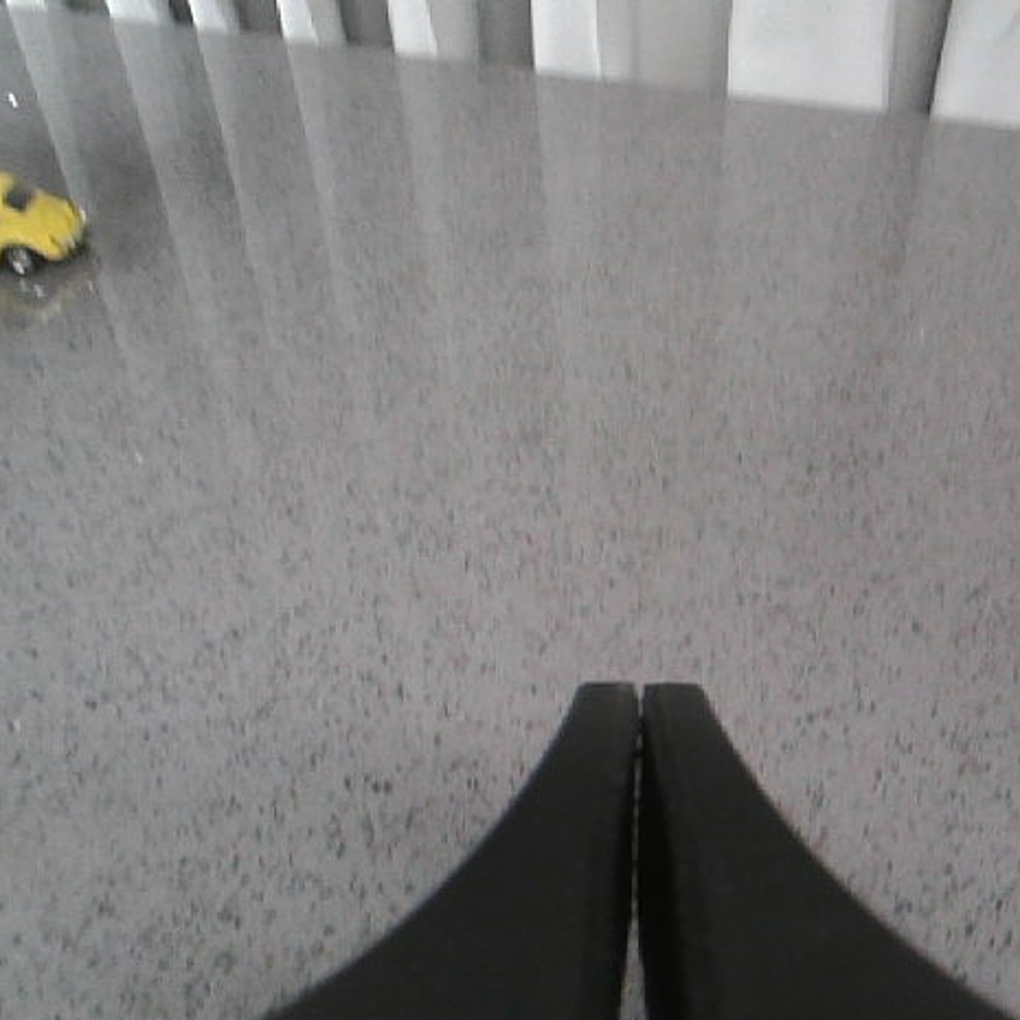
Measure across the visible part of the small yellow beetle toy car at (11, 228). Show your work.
Physical size ≈ 4.7 cm
Edges: (7, 267), (17, 179)
Size in the image = √((17 − 7)² + (267 − 179)²) = 89 px
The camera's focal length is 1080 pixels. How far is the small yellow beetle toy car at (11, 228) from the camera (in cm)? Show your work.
Depth = focal length × physical size ÷ size in the image = 1080 × 4.7 ÷ 89 = 57.0 cm
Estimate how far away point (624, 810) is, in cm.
8.9
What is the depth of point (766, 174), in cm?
62.5
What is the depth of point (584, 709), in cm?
10.3
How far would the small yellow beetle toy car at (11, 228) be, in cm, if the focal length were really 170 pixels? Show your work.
Depth = focal length × physical size ÷ size in the image = 170 × 4.7 ÷ 89 = 9.0 cm
